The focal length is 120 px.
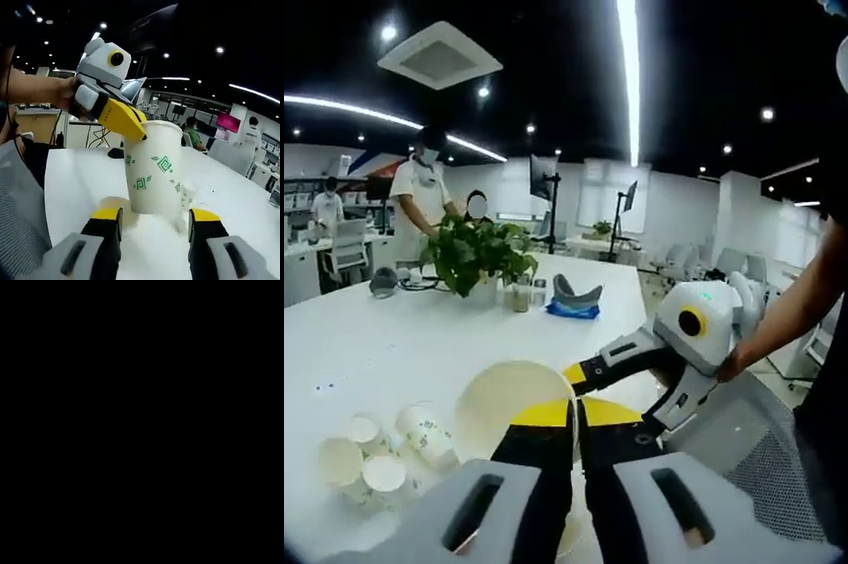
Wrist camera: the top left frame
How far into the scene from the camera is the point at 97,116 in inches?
4.64

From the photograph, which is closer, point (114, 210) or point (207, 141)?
point (114, 210)

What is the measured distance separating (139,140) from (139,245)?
229 millimetres

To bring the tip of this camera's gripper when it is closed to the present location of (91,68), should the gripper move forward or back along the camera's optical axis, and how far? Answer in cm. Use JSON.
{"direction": "forward", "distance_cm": 2.4}

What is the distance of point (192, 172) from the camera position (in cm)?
60.6

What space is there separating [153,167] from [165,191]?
0.079 feet

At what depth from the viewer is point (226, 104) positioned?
420.2 cm

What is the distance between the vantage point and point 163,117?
5.282 m

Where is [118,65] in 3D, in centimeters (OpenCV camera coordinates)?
(-3.6, -11.7, 16.4)

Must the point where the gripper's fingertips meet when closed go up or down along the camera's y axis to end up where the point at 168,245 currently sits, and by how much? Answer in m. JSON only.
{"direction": "down", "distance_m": 0.167}

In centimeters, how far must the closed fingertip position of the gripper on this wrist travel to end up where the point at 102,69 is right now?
19.3

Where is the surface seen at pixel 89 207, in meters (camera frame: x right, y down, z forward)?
(-0.131, 0.165, 0.255)

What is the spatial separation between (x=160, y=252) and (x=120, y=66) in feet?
1.167

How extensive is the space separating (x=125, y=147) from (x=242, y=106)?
544.1 cm

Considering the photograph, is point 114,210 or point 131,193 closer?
point 114,210

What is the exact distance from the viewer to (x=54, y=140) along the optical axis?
1762 mm

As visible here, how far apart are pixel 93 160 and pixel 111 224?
46.1 centimetres

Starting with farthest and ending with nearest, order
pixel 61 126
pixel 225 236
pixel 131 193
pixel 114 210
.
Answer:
pixel 61 126
pixel 131 193
pixel 114 210
pixel 225 236

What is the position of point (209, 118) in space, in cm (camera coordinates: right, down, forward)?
(296.1, -100.2, 463.7)

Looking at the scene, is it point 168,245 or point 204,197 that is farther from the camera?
point 204,197

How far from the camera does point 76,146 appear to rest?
2.361 metres

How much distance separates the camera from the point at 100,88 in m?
0.137

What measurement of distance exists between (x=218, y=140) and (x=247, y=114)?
4.325 metres

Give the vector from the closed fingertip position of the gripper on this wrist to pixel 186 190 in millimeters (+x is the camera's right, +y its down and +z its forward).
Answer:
(98, 72, 174)

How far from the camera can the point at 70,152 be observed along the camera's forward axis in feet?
1.638

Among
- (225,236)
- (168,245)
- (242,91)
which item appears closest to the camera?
(225,236)

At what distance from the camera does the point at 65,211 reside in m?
0.217
